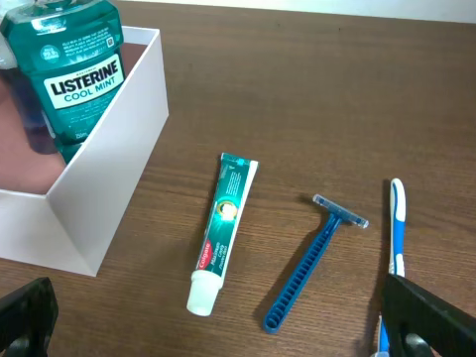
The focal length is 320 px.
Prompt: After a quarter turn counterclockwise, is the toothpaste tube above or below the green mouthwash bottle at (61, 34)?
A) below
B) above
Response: B

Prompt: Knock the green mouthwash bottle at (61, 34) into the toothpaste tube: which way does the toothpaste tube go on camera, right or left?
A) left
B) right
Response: B

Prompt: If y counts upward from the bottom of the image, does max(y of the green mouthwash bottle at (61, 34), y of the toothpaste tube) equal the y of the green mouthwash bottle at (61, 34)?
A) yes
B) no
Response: A

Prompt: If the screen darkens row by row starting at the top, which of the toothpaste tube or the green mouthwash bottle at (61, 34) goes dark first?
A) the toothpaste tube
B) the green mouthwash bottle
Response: B

